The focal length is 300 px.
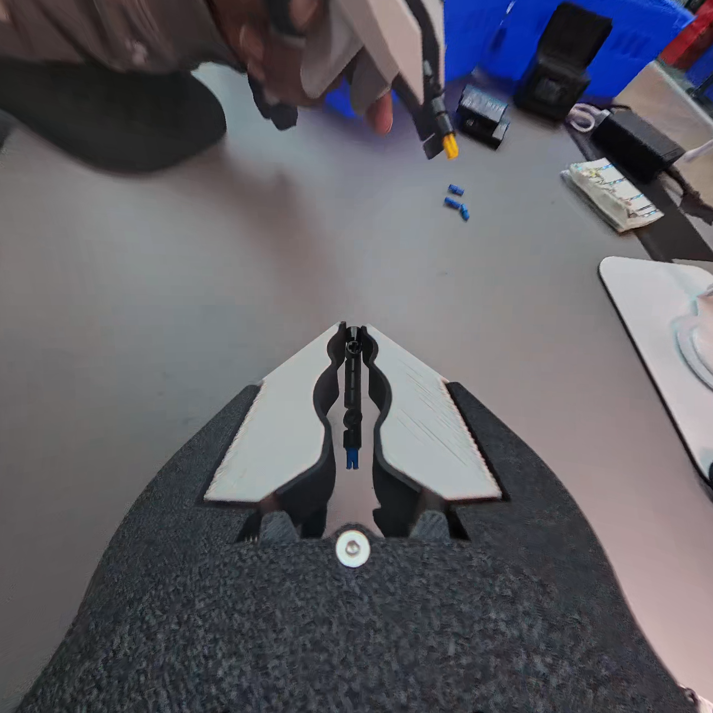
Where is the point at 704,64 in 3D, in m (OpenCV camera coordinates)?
(3.622, -3.039, 3.112)

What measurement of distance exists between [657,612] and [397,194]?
34.4 cm

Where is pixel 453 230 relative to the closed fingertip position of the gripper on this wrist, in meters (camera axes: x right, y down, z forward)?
(0.089, -0.101, 0.122)

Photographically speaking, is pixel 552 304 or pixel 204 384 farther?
pixel 552 304

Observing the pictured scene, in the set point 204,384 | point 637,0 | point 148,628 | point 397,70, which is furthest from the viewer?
point 637,0

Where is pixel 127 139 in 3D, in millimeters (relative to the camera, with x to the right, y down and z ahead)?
(-166, -157, 217)

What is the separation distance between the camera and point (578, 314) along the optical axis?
263 millimetres

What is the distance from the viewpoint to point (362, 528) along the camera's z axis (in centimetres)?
15.4

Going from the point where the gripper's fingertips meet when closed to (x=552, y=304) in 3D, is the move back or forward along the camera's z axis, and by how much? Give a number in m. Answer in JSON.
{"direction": "forward", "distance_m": 0.109}

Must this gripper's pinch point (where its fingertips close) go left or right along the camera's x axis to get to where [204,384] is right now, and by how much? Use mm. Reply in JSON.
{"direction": "left", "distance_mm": 86}

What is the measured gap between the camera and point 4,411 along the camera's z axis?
14.5 centimetres

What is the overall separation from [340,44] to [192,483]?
18.4 cm

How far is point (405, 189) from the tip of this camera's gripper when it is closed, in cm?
20.1

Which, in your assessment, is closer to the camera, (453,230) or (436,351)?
(436,351)

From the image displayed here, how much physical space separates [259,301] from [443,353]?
134 mm

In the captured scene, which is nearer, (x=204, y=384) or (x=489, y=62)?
(x=204, y=384)

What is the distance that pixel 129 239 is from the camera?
0.199 m

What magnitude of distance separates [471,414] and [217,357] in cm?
15.0

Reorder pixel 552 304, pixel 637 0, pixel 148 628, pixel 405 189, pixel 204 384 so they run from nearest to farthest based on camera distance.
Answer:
pixel 148 628, pixel 204 384, pixel 552 304, pixel 405 189, pixel 637 0

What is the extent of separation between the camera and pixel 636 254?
324mm

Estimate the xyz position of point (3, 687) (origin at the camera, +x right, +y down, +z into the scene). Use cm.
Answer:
(-12.9, 12.1, 11.0)

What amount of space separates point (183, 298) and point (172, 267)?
0.026 meters

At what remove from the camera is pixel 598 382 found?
235 mm

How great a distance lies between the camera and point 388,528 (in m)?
0.159

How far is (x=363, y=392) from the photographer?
18.9 cm

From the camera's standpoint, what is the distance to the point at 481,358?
22.1cm

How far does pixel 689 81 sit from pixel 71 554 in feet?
18.685
